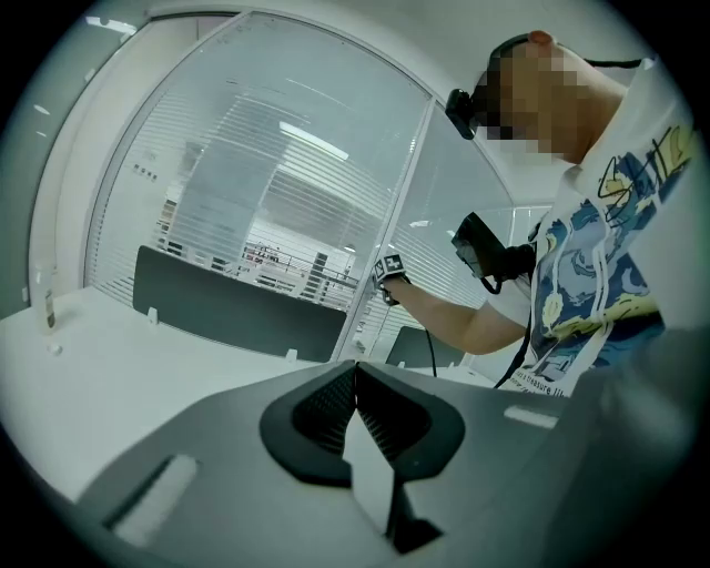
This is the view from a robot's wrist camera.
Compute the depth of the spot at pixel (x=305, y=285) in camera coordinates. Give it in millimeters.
580 millimeters.

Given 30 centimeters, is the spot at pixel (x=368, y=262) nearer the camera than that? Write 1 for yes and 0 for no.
0

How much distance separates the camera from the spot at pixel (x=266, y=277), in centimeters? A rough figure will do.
52 centimeters.

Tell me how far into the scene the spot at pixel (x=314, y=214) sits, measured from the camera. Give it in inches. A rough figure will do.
22 inches.

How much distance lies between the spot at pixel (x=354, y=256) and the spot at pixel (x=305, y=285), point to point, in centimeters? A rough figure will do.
22 centimeters.

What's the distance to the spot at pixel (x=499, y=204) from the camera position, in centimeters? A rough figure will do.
102 centimeters.

